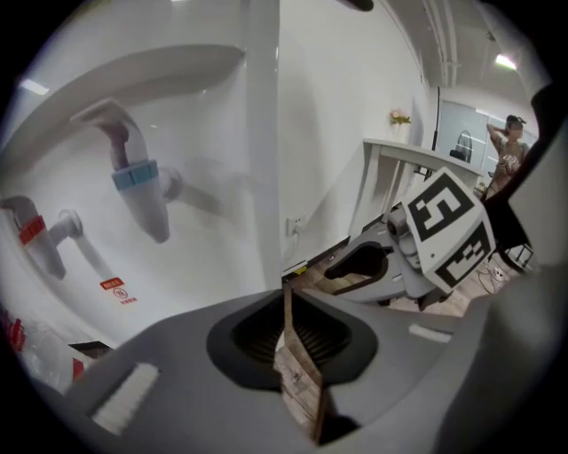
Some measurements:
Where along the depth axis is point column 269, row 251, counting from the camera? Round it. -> The depth is 6 in.
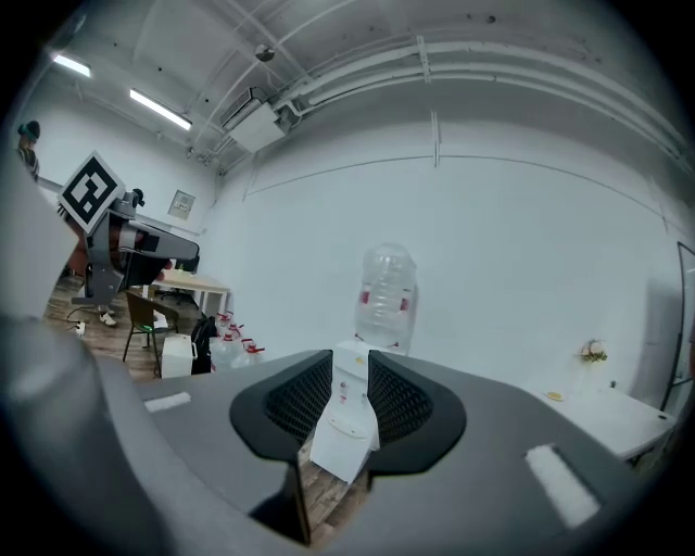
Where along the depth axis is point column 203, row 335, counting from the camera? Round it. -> The depth is 45 in.
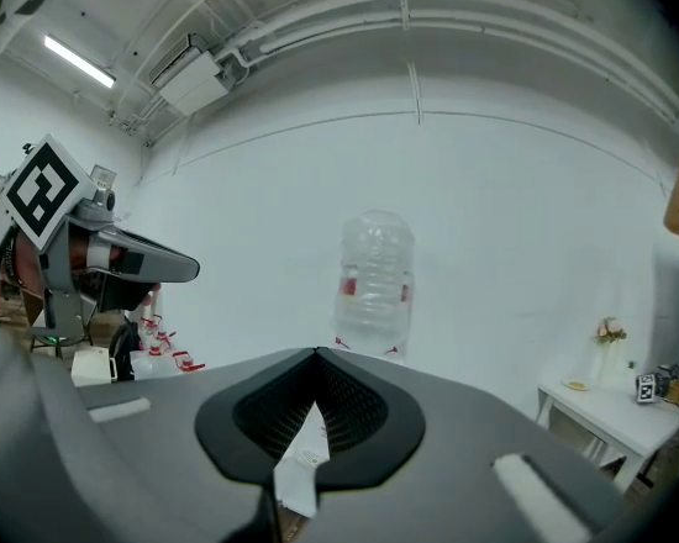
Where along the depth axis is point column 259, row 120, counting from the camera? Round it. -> The depth is 49 in.
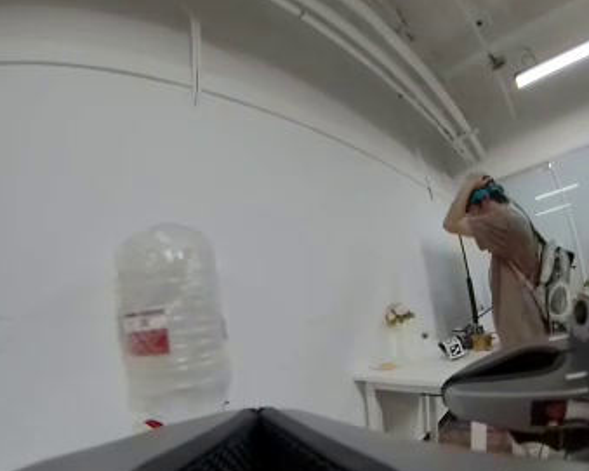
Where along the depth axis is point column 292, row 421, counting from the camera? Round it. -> The depth is 3 in.
